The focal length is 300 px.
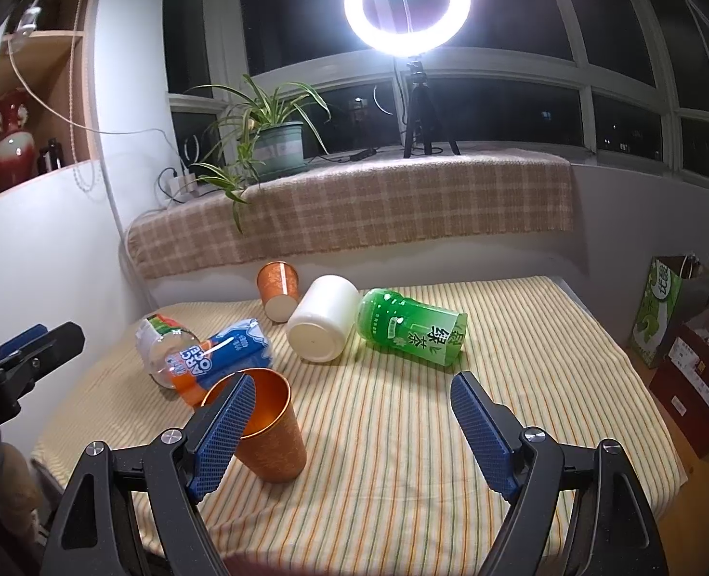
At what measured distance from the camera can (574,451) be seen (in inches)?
2.35

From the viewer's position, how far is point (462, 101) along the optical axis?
979 mm

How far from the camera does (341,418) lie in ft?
0.870

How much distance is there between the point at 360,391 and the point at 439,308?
0.118 metres

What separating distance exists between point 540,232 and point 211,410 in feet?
1.775

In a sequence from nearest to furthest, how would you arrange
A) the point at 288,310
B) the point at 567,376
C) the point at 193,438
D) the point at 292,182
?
the point at 193,438 → the point at 567,376 → the point at 288,310 → the point at 292,182

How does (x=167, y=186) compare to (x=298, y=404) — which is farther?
(x=167, y=186)

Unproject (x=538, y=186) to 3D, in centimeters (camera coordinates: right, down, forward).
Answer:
(30.8, -17.3, 40.7)

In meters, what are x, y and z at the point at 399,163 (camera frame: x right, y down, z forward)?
(0.071, -0.198, 0.438)

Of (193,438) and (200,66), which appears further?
(200,66)

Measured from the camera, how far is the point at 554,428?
0.200 metres

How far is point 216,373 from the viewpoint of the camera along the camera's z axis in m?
0.290

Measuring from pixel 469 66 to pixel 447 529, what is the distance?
1355 millimetres

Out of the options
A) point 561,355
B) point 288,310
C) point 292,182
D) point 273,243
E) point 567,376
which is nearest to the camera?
point 567,376

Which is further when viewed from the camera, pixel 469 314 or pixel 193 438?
pixel 469 314

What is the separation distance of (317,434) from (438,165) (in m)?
0.404

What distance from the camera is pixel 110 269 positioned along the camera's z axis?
0.509 meters

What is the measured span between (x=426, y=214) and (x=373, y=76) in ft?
2.818

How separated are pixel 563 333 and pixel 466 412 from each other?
307mm

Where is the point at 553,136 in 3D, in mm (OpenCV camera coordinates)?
(884, -683, 972)

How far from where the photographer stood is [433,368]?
1.006 ft

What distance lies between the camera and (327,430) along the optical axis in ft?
0.837

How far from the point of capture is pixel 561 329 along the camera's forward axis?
1.024ft
